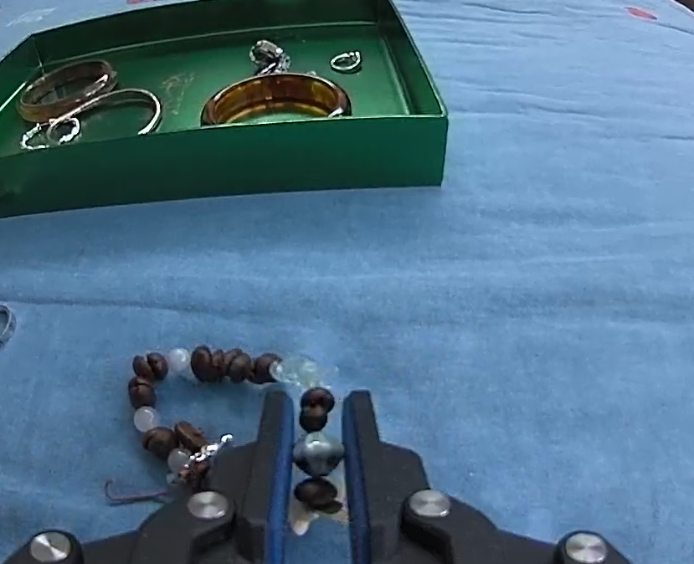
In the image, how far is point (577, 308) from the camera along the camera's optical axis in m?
0.172

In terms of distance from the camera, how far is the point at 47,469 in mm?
133

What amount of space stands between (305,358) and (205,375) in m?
0.032

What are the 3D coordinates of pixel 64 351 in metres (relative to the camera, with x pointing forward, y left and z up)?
(0.162, 0.100, -0.025)

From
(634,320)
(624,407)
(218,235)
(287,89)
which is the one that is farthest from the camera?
(287,89)

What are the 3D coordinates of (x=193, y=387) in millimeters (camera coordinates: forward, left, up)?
(153, 47, -33)

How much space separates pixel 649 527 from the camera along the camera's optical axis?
11.8cm

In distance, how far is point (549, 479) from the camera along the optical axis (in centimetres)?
13.1

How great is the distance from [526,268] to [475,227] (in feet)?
0.092

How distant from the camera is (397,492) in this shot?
8.1 centimetres

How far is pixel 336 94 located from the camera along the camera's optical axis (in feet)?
0.827

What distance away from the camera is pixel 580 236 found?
199mm

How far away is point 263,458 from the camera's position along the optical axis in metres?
0.088

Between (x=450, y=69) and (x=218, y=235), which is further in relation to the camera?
(x=450, y=69)

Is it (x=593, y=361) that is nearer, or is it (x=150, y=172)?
(x=593, y=361)

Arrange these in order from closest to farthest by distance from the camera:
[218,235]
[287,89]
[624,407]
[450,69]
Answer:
[624,407], [218,235], [287,89], [450,69]

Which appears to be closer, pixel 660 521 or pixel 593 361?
pixel 660 521

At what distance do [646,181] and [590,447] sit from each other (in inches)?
6.18

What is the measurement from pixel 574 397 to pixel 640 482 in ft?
0.116

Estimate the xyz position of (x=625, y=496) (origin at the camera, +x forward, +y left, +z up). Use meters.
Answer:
(0.125, -0.082, -0.063)

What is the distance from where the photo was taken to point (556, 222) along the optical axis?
205mm

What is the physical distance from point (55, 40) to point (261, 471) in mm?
420

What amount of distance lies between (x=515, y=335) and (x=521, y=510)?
0.060 m
